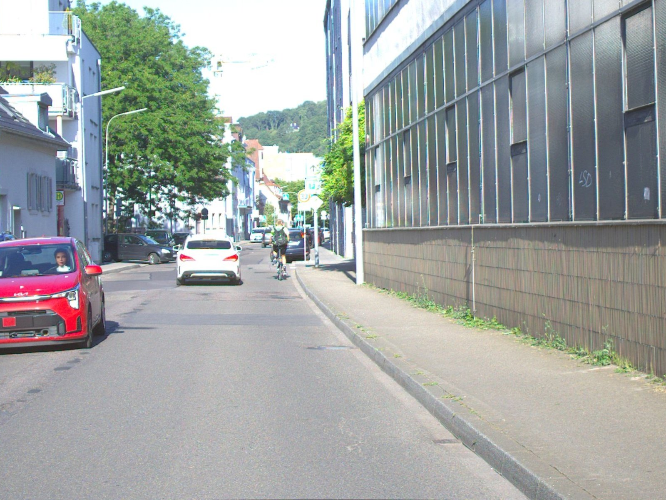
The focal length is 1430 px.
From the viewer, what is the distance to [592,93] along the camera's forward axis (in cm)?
1485

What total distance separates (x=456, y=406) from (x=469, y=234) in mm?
10040

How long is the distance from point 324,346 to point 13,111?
28382mm

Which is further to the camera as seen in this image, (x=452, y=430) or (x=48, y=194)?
(x=48, y=194)

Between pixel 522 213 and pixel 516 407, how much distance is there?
7076 mm

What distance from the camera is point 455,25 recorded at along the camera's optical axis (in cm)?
2294

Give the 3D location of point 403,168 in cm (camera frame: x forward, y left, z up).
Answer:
(3000, -149, 171)

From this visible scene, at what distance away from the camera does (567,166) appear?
50.9ft

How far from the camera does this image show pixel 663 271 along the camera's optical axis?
474 inches

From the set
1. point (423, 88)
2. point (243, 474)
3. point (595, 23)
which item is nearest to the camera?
point (243, 474)

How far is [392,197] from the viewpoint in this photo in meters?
32.0

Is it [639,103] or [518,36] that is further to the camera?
[518,36]

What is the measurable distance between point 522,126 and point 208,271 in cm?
2118

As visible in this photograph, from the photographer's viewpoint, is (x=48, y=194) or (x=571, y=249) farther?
(x=48, y=194)

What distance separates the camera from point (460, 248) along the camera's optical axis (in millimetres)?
22297

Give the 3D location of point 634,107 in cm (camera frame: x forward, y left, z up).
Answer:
(1305, -276, 129)

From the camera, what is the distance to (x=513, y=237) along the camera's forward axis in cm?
1820

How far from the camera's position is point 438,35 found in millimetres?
24711

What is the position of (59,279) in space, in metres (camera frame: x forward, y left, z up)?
(18.63, 3.58, -0.39)

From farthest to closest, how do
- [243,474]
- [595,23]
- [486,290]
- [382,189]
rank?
[382,189] → [486,290] → [595,23] → [243,474]

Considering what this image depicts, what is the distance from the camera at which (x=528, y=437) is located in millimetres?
9639

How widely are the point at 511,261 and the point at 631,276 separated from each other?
5355mm

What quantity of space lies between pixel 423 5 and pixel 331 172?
23285 millimetres
